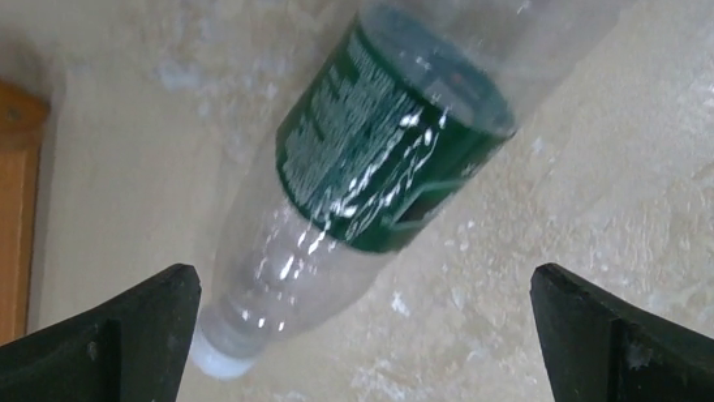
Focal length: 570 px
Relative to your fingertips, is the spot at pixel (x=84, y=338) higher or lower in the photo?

Lower

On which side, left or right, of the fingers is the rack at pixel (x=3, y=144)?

Left

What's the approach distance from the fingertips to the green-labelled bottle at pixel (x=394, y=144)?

3.2 centimeters

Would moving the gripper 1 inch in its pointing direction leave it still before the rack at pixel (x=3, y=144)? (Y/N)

Y

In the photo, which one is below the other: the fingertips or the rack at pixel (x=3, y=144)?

The fingertips

